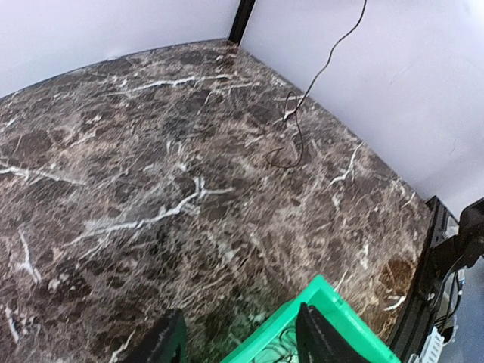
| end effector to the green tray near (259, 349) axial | 0.040 meters |
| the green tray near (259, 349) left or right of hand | Right |
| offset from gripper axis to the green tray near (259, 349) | Right: 0.016 meters, down: 0.096 meters |
